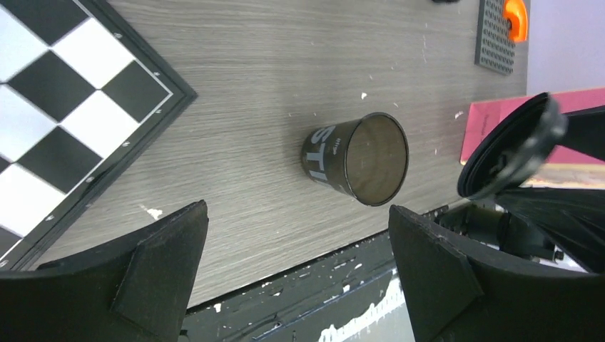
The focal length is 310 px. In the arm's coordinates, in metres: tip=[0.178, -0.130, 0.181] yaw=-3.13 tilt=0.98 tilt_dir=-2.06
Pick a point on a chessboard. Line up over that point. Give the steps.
Chessboard: at (95, 95)
Spot straight below the gripper: (195, 184)
Error right in the image ≈ -0.077 m
Error up in the image ≈ 0.070 m
Image right, in the arm's axes = (cos(yaw), sin(yaw)) = (cos(-3.13), sin(-3.13)) = (-1.000, -0.012)
Image up, in the arm's axes = (-sin(yaw), cos(yaw)) = (0.012, -1.000)
Move = error right · image right + error up · image up = -0.077 · (-1.000, -0.012) + 0.070 · (0.012, -1.000) = (0.078, -0.069) m
Target = tip + move = (0.178, -0.130) + (0.078, -0.069) = (0.256, -0.199) m
Distance to move = √(0.078² + (-0.069)²) = 0.104 m
Lined up to begin with (within 0.02 m)? 0.104 ≥ 0.02, so no
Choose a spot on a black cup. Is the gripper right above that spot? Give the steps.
Black cup: at (356, 152)
Spot straight below the gripper: (195, 184)
Error right in the image ≈ 0.167 m
Error up in the image ≈ 0.029 m
Image right, in the arm's axes = (cos(yaw), sin(yaw)) = (cos(-3.13), sin(-3.13)) = (-1.000, -0.012)
Image up, in the arm's axes = (-sin(yaw), cos(yaw)) = (0.012, -1.000)
Move = error right · image right + error up · image up = 0.167 · (-1.000, -0.012) + 0.029 · (0.012, -1.000) = (-0.167, -0.031) m
Target = tip + move = (0.178, -0.130) + (-0.167, -0.031) = (0.011, -0.161) m
Distance to move = √((-0.167)² + (-0.031)²) = 0.170 m
Lined up (within 0.02 m)? 0.170 ≥ 0.02, so no
